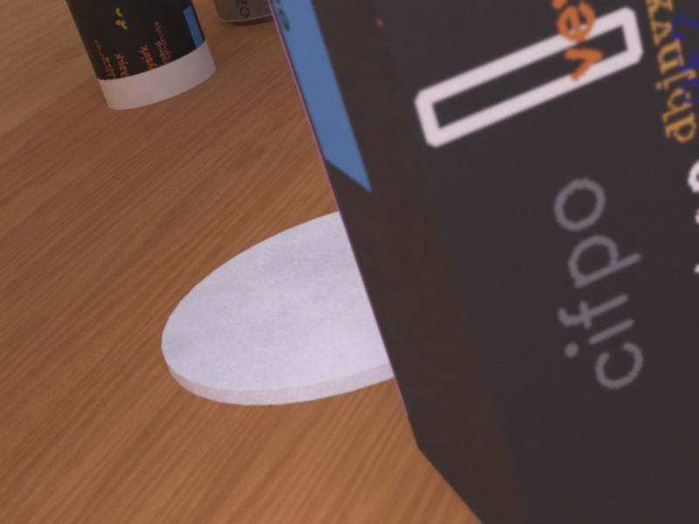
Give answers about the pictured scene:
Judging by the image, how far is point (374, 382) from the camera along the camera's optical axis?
275 millimetres

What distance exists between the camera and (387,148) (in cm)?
17.5

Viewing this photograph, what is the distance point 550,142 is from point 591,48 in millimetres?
14

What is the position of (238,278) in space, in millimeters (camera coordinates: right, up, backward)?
(-31, -5, -342)

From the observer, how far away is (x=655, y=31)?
0.167m

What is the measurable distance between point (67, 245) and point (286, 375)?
0.166 metres

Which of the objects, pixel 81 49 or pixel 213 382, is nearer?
pixel 213 382

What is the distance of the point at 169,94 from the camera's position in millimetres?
567

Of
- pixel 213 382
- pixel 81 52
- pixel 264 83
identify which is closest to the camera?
pixel 213 382

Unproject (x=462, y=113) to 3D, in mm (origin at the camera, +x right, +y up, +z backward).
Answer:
(15, 19, -161)

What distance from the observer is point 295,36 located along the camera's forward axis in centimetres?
19.9

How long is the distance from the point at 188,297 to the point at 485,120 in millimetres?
191

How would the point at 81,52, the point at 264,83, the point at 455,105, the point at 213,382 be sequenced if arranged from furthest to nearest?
the point at 81,52
the point at 264,83
the point at 213,382
the point at 455,105

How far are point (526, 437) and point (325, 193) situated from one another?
0.221m

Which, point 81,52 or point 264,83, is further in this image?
point 81,52

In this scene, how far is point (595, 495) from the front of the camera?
18.8 centimetres

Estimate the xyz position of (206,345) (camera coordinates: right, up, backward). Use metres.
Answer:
(-0.036, -0.021, -0.309)

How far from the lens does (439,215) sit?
0.539 ft

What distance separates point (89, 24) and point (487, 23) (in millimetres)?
429

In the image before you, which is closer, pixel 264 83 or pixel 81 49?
pixel 264 83

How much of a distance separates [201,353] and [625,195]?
0.157m

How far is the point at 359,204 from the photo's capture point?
206mm

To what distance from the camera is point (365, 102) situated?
176mm
